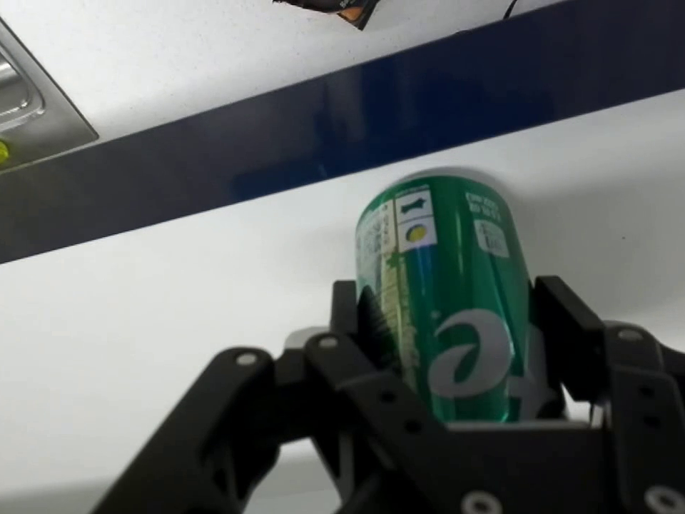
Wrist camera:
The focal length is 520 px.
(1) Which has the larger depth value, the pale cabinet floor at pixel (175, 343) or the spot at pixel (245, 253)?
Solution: The pale cabinet floor at pixel (175, 343)
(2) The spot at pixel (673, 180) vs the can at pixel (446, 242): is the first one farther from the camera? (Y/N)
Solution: Y
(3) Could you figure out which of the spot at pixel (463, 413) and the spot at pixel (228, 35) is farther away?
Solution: The spot at pixel (228, 35)
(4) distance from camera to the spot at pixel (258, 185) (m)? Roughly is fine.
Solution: 0.20 metres
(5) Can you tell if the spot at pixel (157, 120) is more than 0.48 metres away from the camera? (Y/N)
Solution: Y
